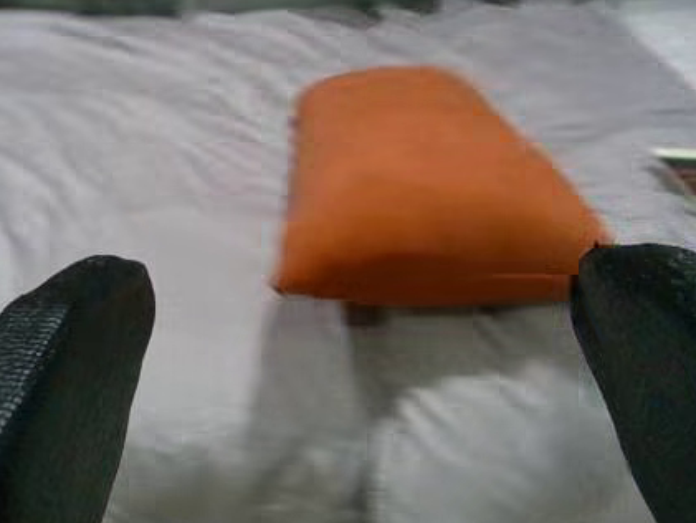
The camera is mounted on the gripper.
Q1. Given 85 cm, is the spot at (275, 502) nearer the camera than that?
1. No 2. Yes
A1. 2

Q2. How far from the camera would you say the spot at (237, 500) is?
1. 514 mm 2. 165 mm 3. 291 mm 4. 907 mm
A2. 1

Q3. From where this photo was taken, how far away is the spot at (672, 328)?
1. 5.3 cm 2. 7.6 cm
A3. 2

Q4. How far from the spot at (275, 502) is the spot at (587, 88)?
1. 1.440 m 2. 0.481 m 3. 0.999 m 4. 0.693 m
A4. 4

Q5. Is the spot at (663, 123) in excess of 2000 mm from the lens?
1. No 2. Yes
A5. 1

